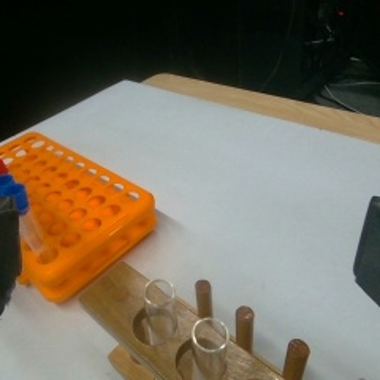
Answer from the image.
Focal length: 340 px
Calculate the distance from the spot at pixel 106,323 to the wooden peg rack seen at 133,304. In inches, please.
0.7 inches
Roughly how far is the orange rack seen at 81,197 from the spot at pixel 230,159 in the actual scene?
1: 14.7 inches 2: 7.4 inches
2: 7.4 inches
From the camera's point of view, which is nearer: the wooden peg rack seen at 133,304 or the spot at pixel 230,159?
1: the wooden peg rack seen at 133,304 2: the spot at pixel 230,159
1: the wooden peg rack seen at 133,304
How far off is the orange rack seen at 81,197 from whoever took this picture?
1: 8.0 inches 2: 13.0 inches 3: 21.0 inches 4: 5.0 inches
2: 13.0 inches
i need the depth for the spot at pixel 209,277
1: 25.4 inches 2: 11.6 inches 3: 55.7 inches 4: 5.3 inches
2: 11.6 inches
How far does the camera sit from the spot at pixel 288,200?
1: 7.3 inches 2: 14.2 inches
2: 14.2 inches
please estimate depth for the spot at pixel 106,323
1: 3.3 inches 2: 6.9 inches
2: 6.9 inches
